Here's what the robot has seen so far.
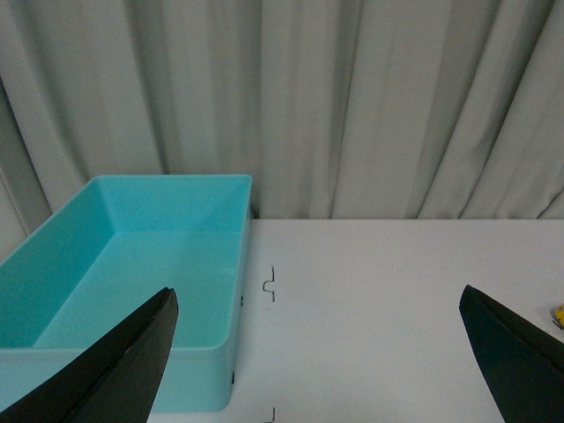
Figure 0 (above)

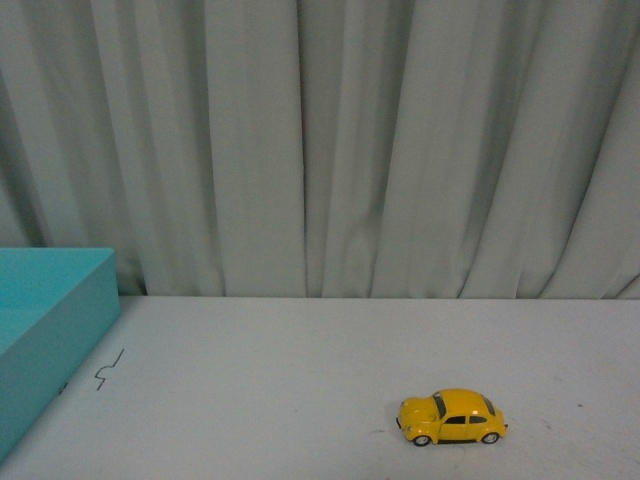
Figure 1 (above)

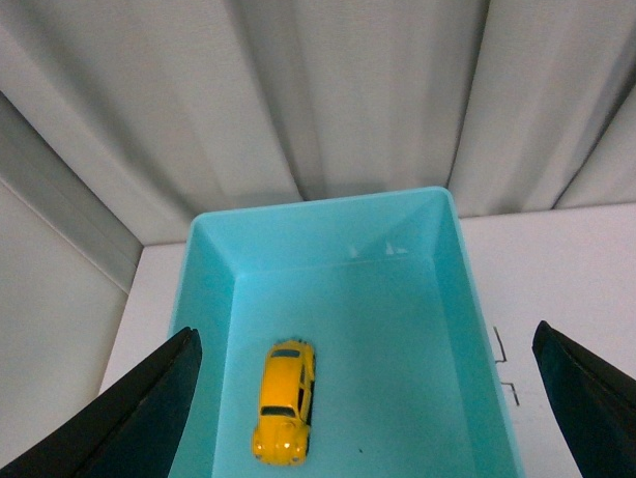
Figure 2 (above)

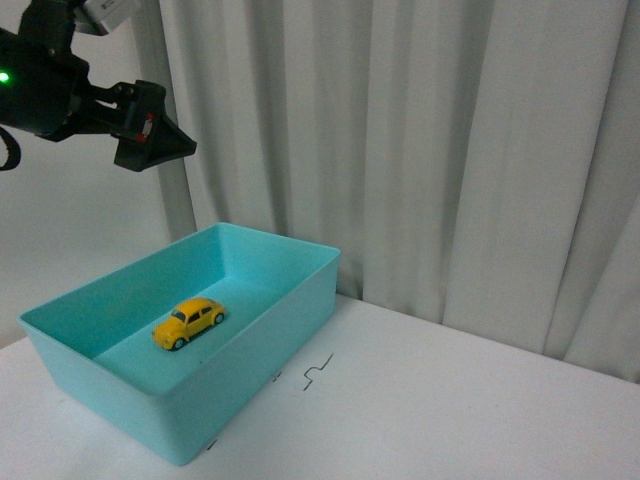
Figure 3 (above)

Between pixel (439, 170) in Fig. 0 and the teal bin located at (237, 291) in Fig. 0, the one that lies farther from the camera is pixel (439, 170) in Fig. 0.
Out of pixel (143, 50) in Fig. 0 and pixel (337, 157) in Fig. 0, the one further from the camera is pixel (337, 157) in Fig. 0.
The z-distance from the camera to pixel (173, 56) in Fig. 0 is 43.8 centimeters.
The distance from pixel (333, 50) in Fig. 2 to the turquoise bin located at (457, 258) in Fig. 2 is 18.9 centimeters.
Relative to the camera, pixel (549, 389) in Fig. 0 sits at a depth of 7.1 centimeters.
